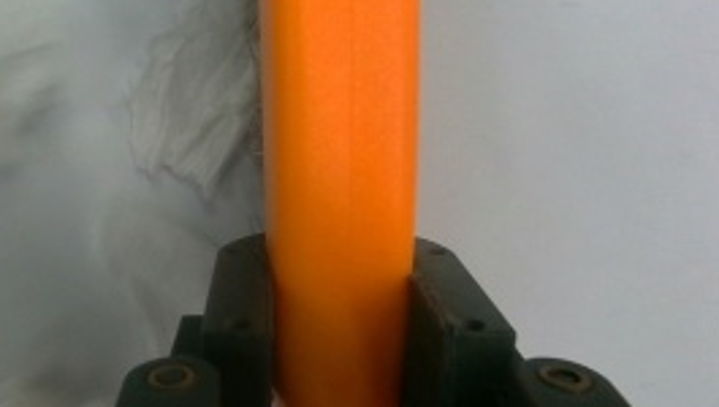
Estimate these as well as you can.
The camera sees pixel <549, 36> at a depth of 179 mm.
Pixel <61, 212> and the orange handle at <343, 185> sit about 85 mm from each other.
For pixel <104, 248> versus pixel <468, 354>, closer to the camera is pixel <468, 354>.
